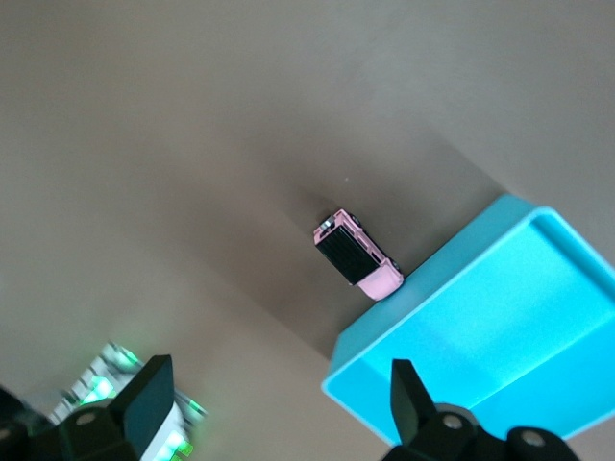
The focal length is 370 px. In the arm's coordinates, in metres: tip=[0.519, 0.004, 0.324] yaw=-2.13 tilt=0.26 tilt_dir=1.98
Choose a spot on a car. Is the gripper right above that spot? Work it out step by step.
Car: pixel (340, 237)
Going straight down, the gripper lands at: (337, 194)
Offset right in the image ≈ 0.007 m
Offset up in the image ≈ -0.040 m
Image right, in the arm's axes = (cos(yaw), sin(yaw)) = (cos(-2.13), sin(-2.13)) = (-0.531, -0.848)
Image up, in the arm's axes = (-sin(yaw), cos(yaw)) = (0.848, -0.531)
Move = offset right · image right + offset up · image up = 0.007 · (-0.531, -0.848) + (-0.040) · (0.848, -0.531) = (-0.038, 0.015) m
Target = tip + move = (0.519, 0.004) + (-0.038, 0.015) = (0.481, 0.019) m
Length of the move = √((-0.038)² + 0.015²) = 0.041 m
Lined up (within 0.02 m)? 0.041 ≥ 0.02, so no
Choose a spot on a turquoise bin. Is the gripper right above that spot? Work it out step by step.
Turquoise bin: pixel (503, 321)
Going straight down, the gripper lands at: (337, 194)
Offset right in the image ≈ 0.223 m
Offset up in the image ≈ -0.167 m
Image right, in the arm's axes = (cos(yaw), sin(yaw)) = (cos(-2.13), sin(-2.13)) = (-0.531, -0.848)
Image up, in the arm's axes = (-sin(yaw), cos(yaw)) = (0.848, -0.531)
Move = offset right · image right + offset up · image up = 0.223 · (-0.531, -0.848) + (-0.167) · (0.848, -0.531) = (-0.260, -0.100) m
Target = tip + move = (0.519, 0.004) + (-0.260, -0.100) = (0.259, -0.096) m
Length of the move = √((-0.260)² + (-0.100)²) = 0.279 m
Lined up (within 0.02 m)? 0.279 ≥ 0.02, so no
